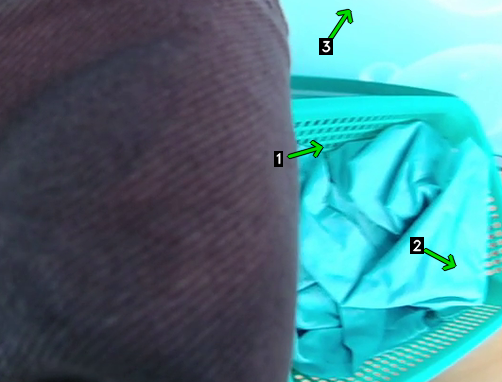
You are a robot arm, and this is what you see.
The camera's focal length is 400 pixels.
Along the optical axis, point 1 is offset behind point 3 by 7.9 cm.
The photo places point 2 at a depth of 35.7 cm.
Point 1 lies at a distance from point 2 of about 18.3 cm.
